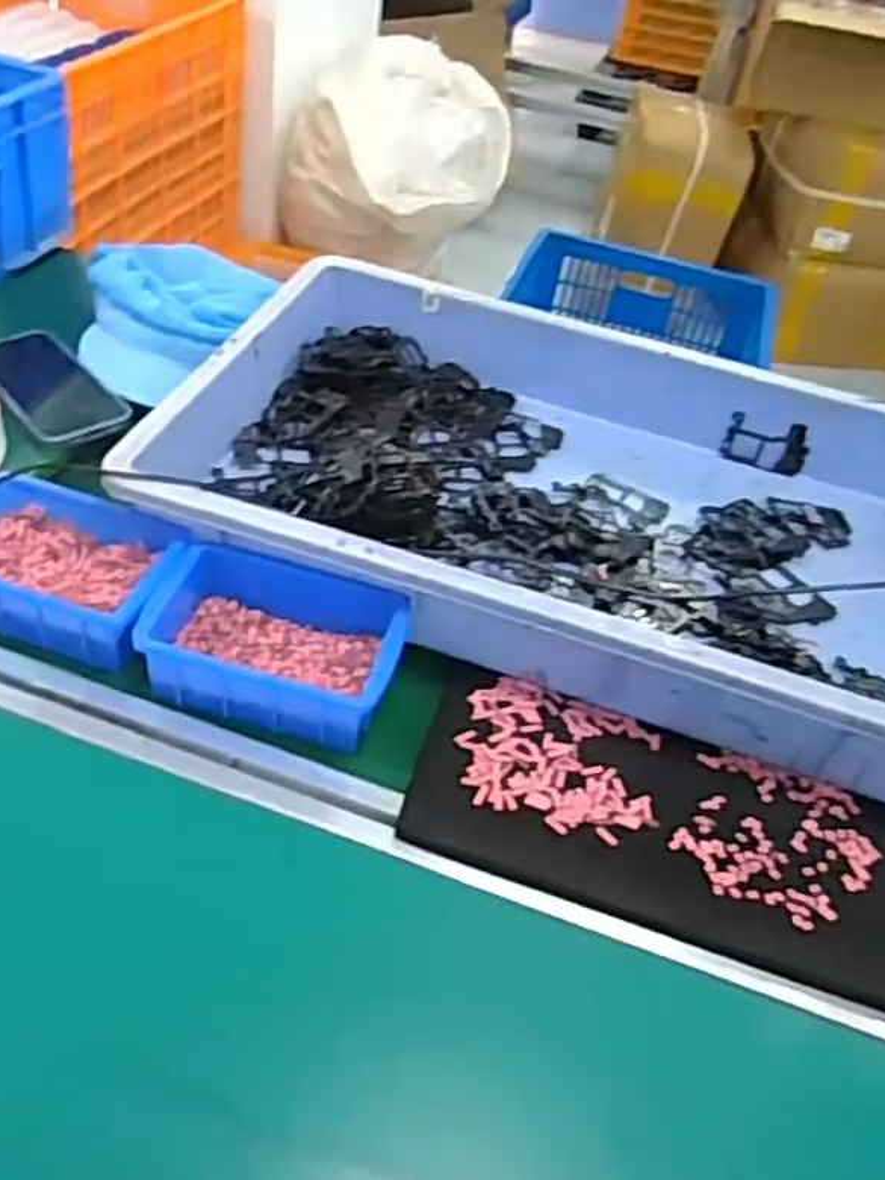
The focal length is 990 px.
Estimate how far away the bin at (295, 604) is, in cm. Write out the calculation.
Edge pixels: (143, 607), (393, 677)
Physical size ≈ 16.1 cm
Size in pixels = sqrt((393 - 143)^2 + (677 - 607)^2) = 260 px
Depth = focal length * physical size / size in pixels = 990 * 16.1 / 260 = 61.3 cm
